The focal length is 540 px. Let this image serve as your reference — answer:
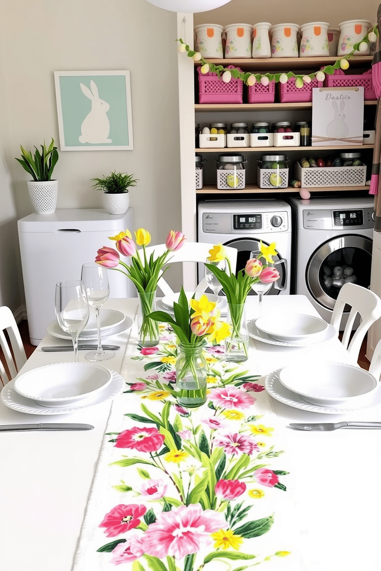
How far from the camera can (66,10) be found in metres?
3.55

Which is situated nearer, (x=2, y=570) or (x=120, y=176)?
(x=2, y=570)

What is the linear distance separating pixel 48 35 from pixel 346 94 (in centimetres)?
196

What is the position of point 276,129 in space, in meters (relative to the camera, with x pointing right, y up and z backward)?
(0.54, 0.98, -3.42)

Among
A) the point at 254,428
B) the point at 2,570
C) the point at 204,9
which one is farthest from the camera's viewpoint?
the point at 204,9

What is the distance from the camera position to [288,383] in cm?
121

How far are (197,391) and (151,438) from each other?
0.16 m

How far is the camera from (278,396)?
1166 millimetres

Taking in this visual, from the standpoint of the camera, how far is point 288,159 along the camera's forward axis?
11.6 ft

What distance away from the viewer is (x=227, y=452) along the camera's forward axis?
989mm

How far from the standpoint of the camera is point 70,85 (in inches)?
144

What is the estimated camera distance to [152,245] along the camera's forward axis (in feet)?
13.0

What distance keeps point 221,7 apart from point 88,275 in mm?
2748

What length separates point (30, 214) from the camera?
146 inches

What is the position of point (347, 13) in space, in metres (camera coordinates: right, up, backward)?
(1.02, 1.77, -3.55)

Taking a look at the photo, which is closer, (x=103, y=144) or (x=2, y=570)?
(x=2, y=570)

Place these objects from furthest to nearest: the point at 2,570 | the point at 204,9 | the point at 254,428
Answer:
1. the point at 204,9
2. the point at 254,428
3. the point at 2,570

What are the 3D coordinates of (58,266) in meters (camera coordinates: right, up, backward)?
(-0.82, 0.12, -3.37)

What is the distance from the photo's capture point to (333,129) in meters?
3.31

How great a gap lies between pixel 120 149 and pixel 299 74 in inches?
50.8

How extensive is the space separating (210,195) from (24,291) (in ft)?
4.88

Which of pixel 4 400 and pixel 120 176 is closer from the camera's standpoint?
pixel 4 400

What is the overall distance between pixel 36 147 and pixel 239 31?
5.19 feet
